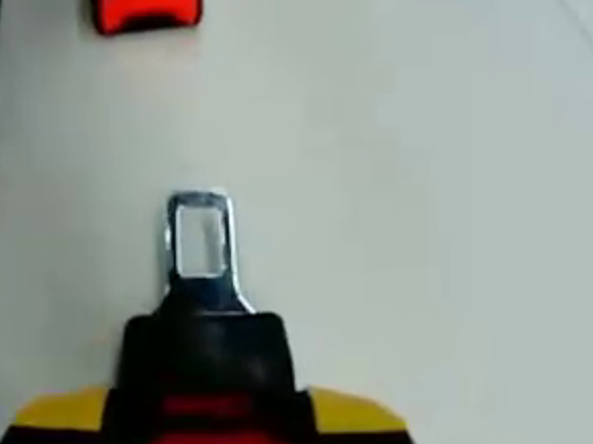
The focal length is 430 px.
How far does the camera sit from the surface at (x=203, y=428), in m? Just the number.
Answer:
0.105
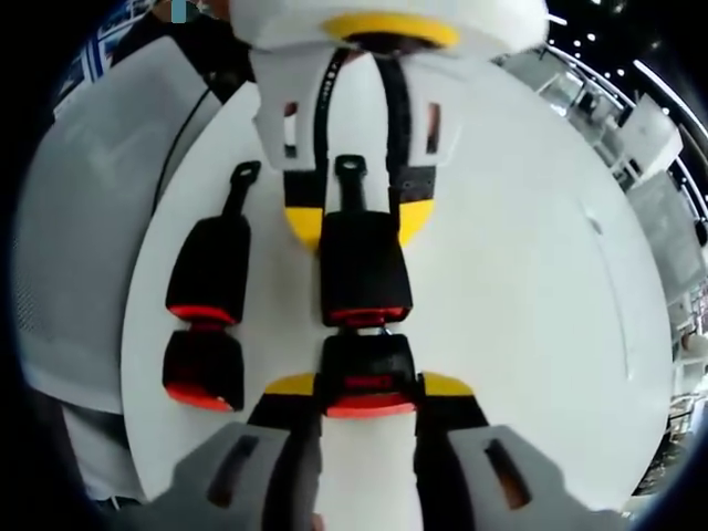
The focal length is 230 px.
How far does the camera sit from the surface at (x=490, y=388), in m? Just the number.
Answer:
0.136
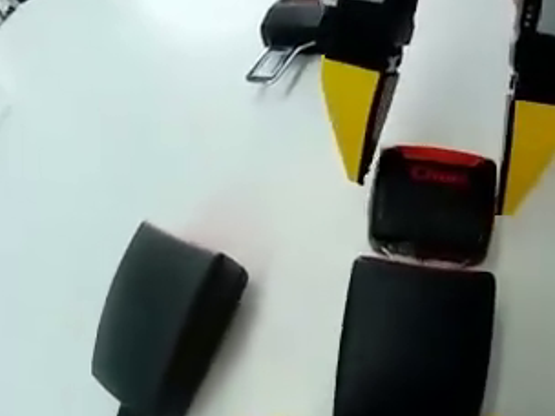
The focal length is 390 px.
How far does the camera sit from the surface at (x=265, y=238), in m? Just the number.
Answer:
0.179
